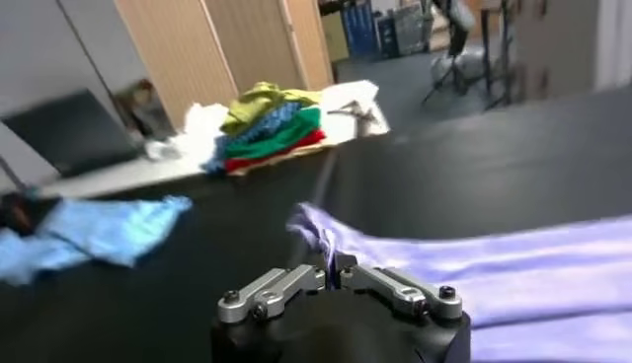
Of the spot at pixel [416, 23] and the spot at pixel [57, 244], the camera is farther from the spot at pixel [416, 23].
From where the picture was taken, the spot at pixel [561, 78] is about 1.3 metres away.
Looking at the spot at pixel [462, 125] and the spot at pixel [559, 345], the camera sits closer to the spot at pixel [559, 345].
Straight-line distance, the spot at pixel [561, 78] to the spot at pixel [100, 62]: 4.2 metres.
